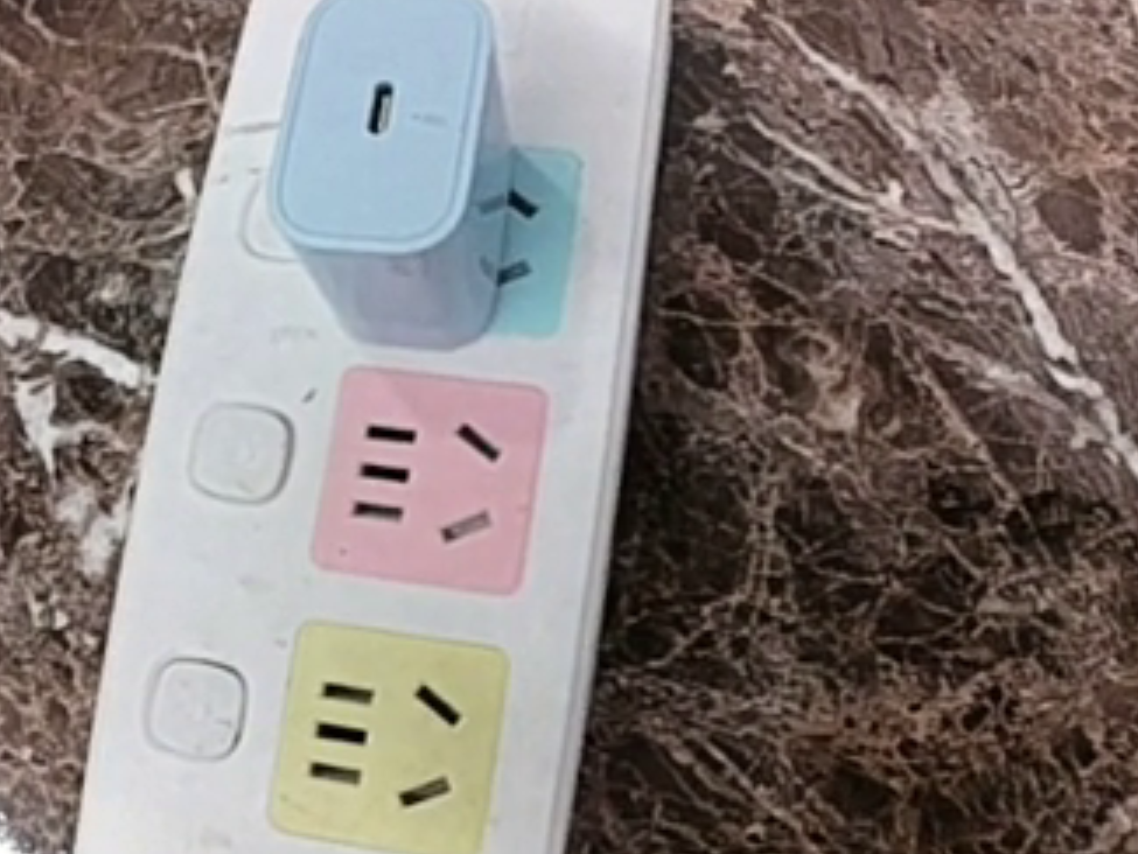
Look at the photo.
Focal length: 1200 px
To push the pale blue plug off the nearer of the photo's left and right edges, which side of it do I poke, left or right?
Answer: right
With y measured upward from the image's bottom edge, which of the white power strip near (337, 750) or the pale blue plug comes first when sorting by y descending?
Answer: the pale blue plug
